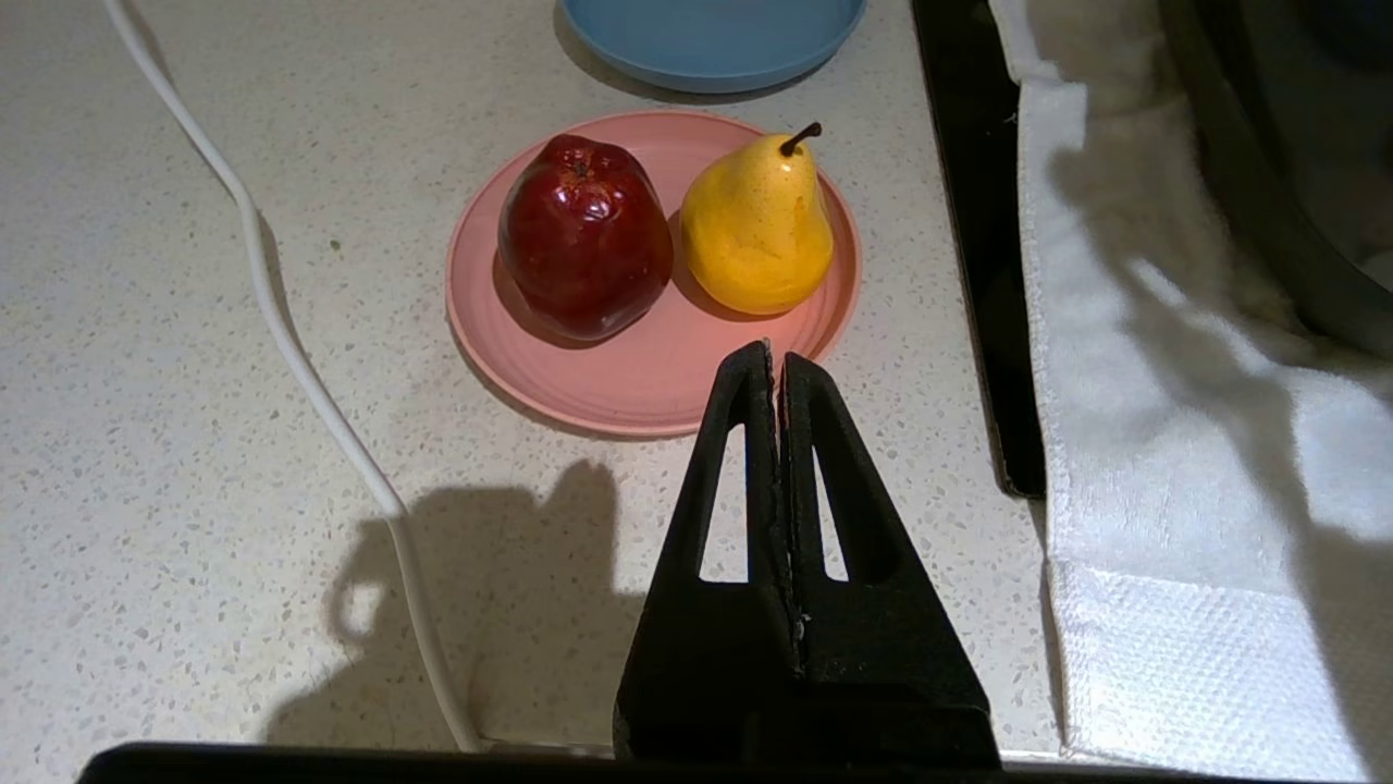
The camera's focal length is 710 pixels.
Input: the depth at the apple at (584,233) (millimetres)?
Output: Roughly 268 millimetres
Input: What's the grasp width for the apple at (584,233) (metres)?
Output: Roughly 0.072 metres
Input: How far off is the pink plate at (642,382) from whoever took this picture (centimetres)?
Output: Roughly 31.6 centimetres
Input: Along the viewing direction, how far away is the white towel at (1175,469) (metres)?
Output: Roughly 0.298 metres
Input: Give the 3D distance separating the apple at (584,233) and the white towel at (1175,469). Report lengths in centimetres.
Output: Roughly 26.3 centimetres
